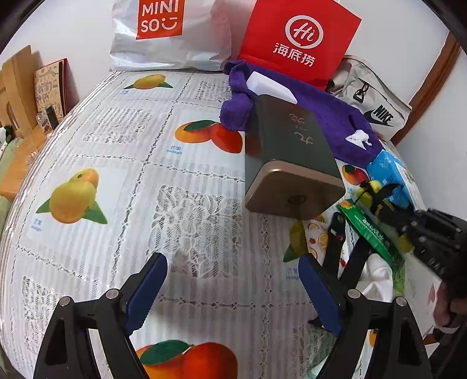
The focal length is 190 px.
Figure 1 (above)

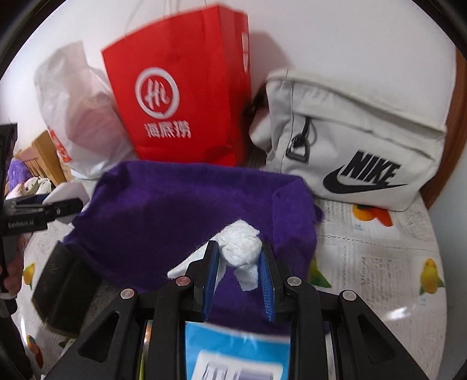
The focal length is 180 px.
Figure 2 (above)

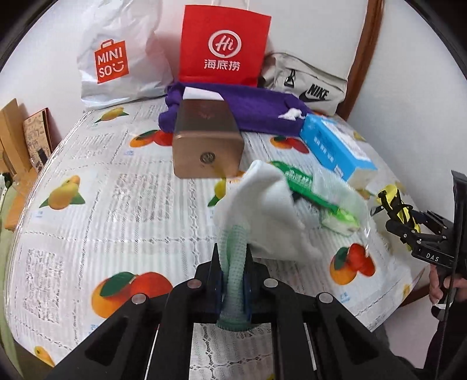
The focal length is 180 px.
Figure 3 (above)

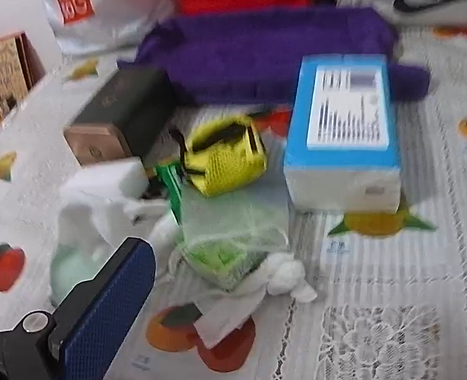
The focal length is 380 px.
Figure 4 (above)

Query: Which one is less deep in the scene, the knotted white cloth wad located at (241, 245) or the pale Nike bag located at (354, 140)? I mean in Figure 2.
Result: The knotted white cloth wad.
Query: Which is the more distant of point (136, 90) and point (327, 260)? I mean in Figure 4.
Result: Point (136, 90).
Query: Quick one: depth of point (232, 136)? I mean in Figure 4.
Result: 36 cm.
